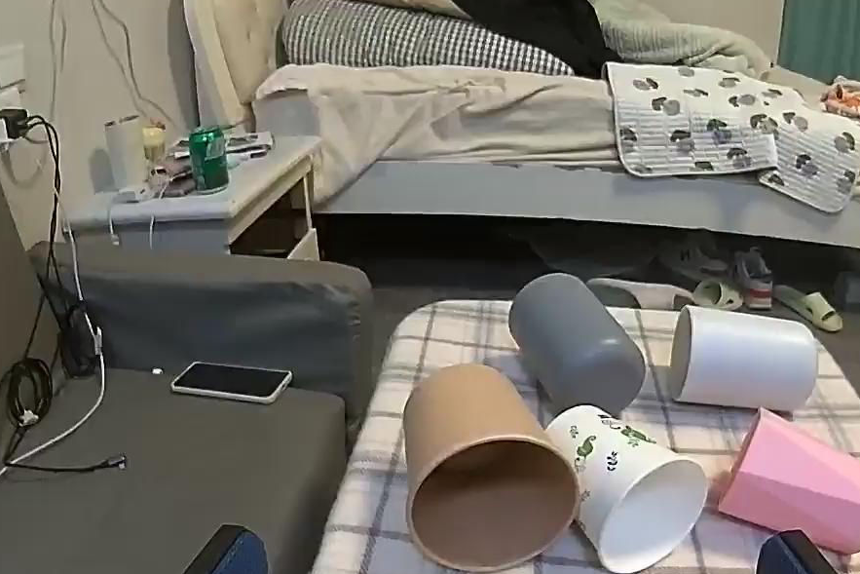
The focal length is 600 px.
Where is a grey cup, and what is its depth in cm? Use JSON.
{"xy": [575, 344], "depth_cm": 39.7}
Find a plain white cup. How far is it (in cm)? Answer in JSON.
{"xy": [747, 356], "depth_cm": 40.1}
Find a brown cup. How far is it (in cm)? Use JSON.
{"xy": [483, 467], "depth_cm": 37.2}
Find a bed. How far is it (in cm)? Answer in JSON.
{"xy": [533, 125], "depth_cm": 135.4}
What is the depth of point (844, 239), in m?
1.434
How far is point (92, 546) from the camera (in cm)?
51.3
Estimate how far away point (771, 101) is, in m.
1.348
